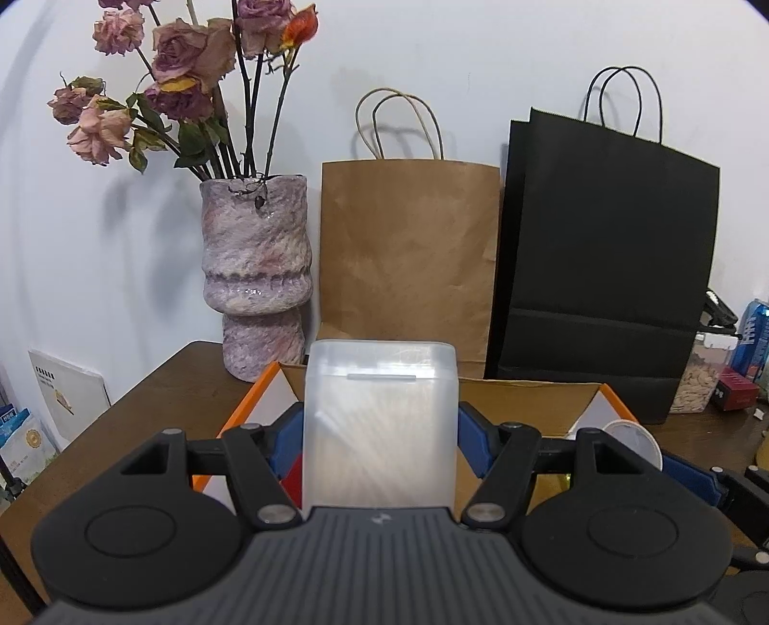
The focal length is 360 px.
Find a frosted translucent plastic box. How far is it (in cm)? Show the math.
Location: (381, 423)
Opposite edges: (304, 425), (457, 429)
Apparent size = √((457 − 304)² + (429 − 425)²) = 153 px
Actual size ≈ 5.8 cm
Depth = focal length × actual size ÷ apparent size = 360 × 5.8 ÷ 153 = 13.6 cm
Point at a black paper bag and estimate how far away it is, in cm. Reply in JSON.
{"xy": [606, 269], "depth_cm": 31.5}
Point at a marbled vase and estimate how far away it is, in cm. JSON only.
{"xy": [257, 279], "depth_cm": 36.6}
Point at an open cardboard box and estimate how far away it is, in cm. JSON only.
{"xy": [524, 390], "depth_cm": 32.4}
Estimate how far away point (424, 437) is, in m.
0.127
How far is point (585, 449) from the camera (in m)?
0.082
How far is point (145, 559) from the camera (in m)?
0.038
